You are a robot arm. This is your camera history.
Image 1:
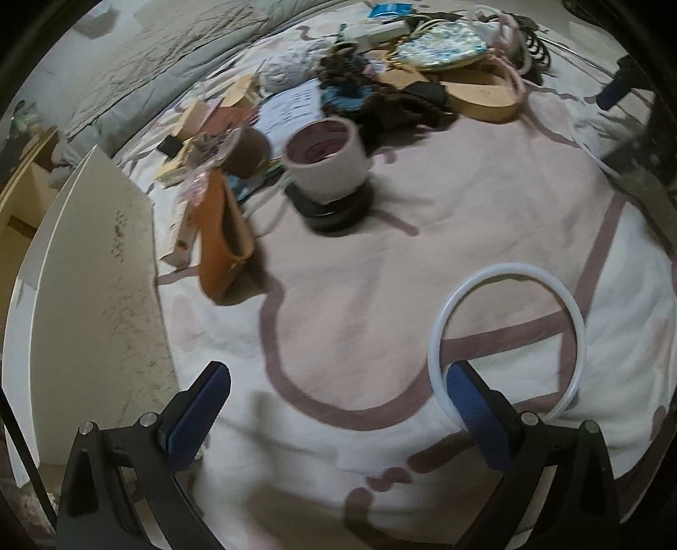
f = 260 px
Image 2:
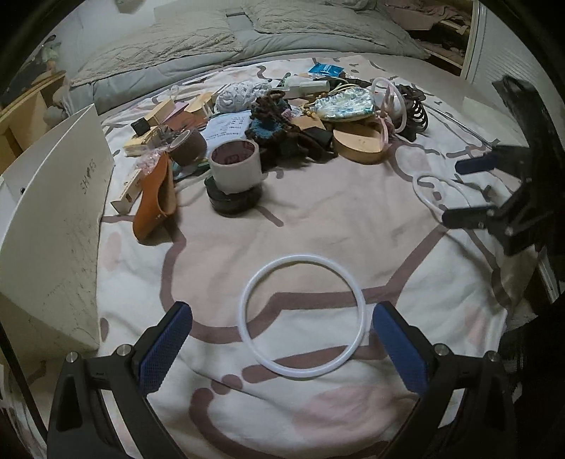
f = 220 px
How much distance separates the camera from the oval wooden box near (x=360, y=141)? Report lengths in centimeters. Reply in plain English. Estimated at 21.6cm.
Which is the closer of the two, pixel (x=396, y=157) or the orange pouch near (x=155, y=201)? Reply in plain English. The orange pouch near (x=155, y=201) is closer.
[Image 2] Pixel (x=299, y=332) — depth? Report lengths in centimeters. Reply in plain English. Roughly 12.7cm from the viewpoint.
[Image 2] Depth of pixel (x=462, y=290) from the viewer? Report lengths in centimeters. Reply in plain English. The depth is 12.7cm.
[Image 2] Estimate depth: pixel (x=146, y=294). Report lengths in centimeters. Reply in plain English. 14.3cm, roughly.
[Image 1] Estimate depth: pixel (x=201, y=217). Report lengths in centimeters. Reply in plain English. 17.4cm, roughly.
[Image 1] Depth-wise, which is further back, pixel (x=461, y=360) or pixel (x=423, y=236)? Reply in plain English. Pixel (x=423, y=236) is deeper.
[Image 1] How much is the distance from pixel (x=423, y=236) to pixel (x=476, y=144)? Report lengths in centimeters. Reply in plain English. Around 8.3cm, point to point.
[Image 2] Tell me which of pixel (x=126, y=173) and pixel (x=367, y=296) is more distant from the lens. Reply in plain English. Pixel (x=126, y=173) is farther.
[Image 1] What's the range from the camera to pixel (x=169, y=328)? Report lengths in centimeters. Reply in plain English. It's roughly 16.7cm from the lens.
